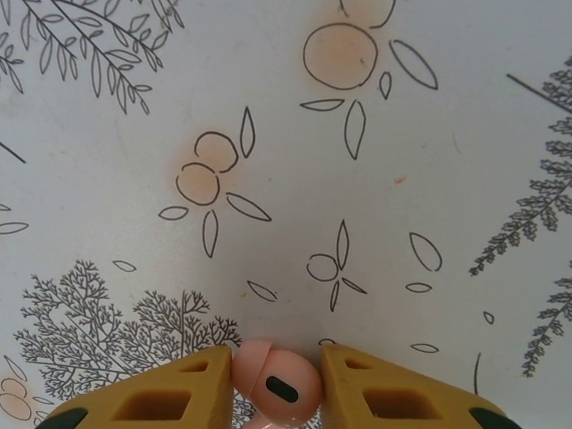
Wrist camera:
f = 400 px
sensor-to-spot at (507, 408) distance: 9.0 centimeters
estimated 3D distance, the spot at (263, 204) to the spot at (71, 262): 5.1 centimeters
the spot at (263, 204) camera range: 8.1 centimeters
the spot at (235, 132) depth from viewpoint: 7.7 centimeters
